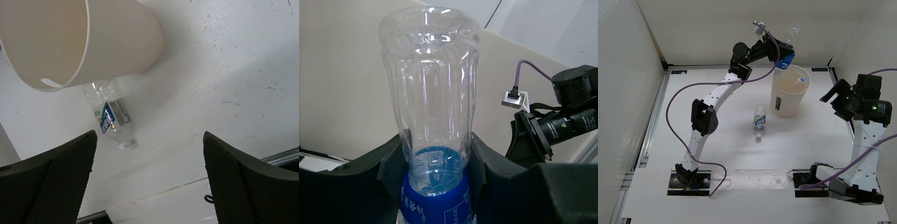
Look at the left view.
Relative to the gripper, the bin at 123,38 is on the left.
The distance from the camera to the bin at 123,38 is twenty-nine centimetres.
